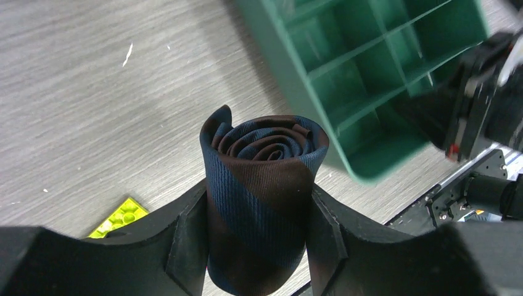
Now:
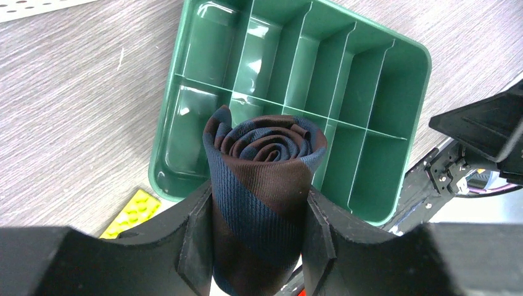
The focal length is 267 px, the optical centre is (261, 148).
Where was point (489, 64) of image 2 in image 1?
hidden
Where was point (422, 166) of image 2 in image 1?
[424, 201]
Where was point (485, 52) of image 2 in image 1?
hidden
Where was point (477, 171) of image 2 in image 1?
[475, 211]
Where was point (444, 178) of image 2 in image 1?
[445, 216]
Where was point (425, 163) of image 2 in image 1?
[426, 198]
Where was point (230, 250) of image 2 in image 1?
moved
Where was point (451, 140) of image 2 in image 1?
[455, 177]
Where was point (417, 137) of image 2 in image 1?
[421, 171]
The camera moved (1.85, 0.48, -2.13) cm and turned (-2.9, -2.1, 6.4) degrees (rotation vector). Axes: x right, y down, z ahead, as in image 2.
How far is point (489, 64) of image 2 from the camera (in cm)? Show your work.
Match in image 1: hidden, so can't triangulate
Estimated depth: about 49.8 cm
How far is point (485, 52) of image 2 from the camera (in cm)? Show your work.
Match in image 1: hidden, so can't triangulate
Estimated depth: about 49.0 cm
